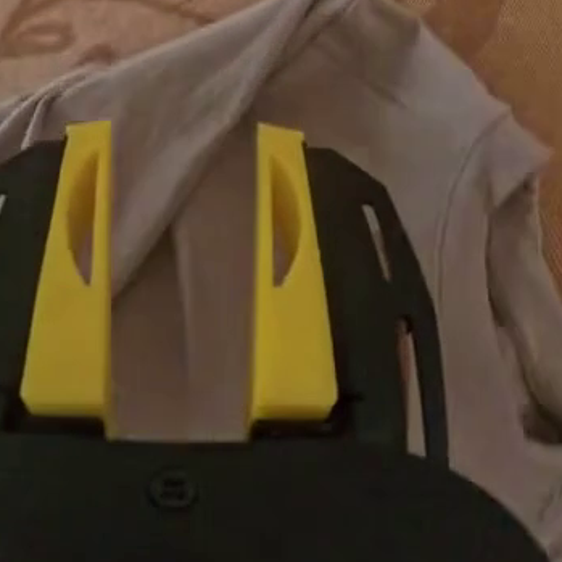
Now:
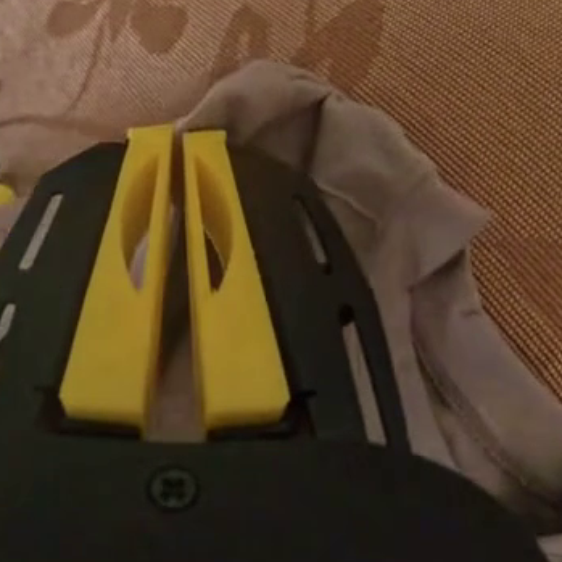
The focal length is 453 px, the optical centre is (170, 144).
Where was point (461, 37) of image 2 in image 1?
[557, 45]
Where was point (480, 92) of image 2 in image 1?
out of view
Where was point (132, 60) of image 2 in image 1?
out of view
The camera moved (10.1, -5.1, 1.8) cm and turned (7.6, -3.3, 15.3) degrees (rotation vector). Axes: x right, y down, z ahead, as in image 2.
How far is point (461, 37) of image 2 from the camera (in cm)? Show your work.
In image 1: (557, 45)
Lens distortion: too large to triangulate
Depth by eye ≈ 23.7 cm
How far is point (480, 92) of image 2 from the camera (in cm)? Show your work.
In image 1: out of view, so can't triangulate
Depth by eye ≈ 22.3 cm
